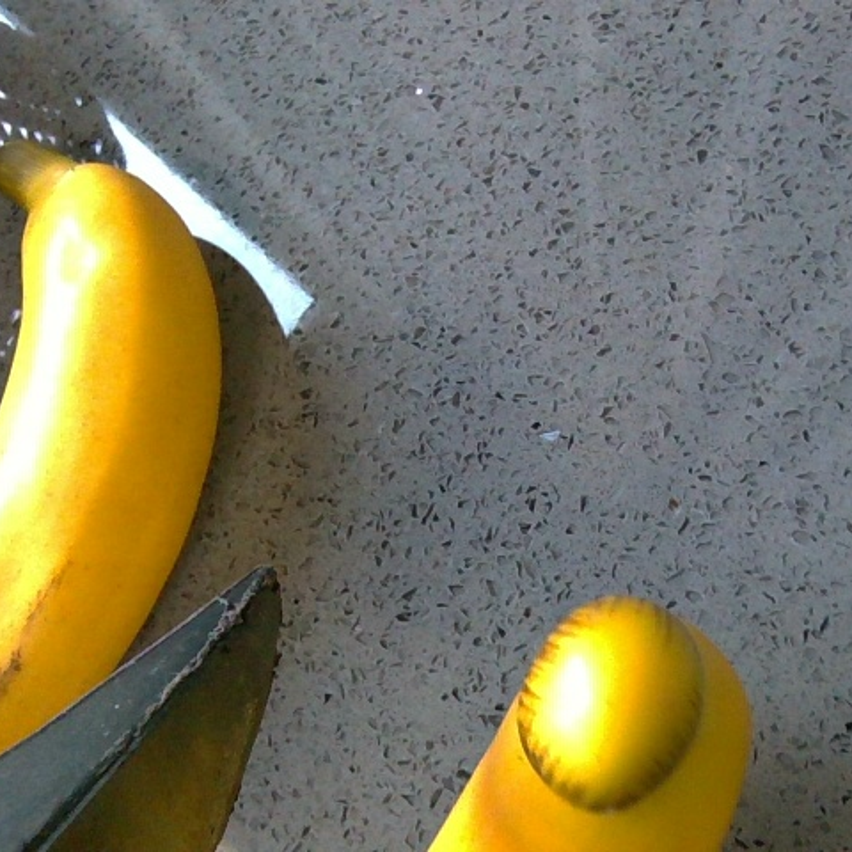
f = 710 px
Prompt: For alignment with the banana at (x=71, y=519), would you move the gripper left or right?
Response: The lateral correction needed for the banana at (x=71, y=519) is to the left.

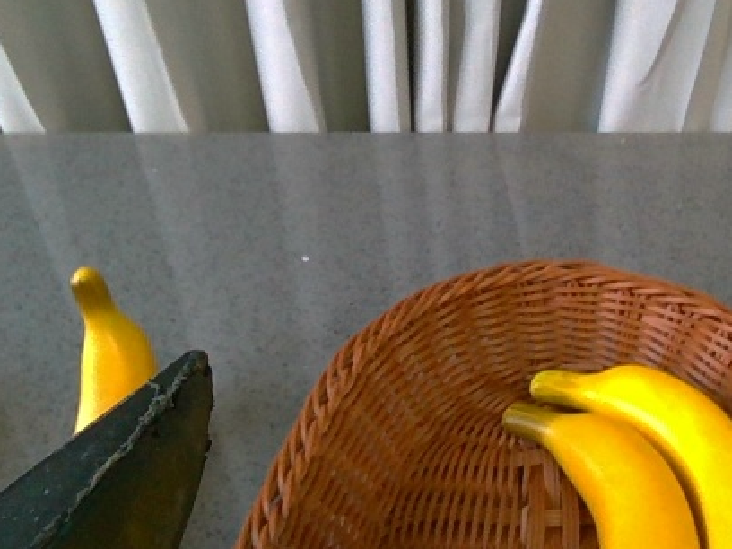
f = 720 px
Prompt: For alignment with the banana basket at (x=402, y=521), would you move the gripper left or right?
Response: The lateral correction needed for the banana basket at (x=402, y=521) is to the left.

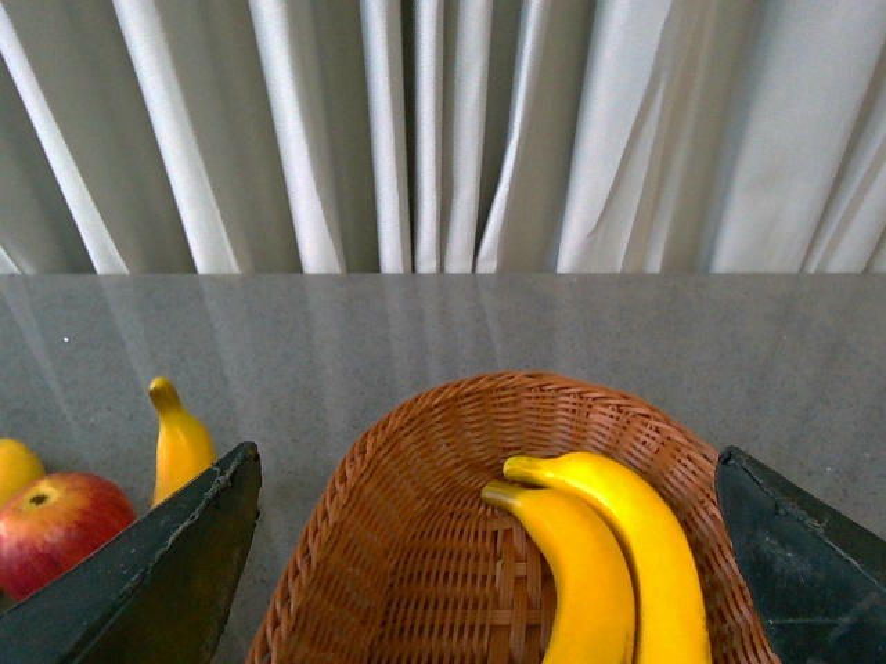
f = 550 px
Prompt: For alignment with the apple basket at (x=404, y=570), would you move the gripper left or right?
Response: The lateral correction needed for the apple basket at (x=404, y=570) is to the left.

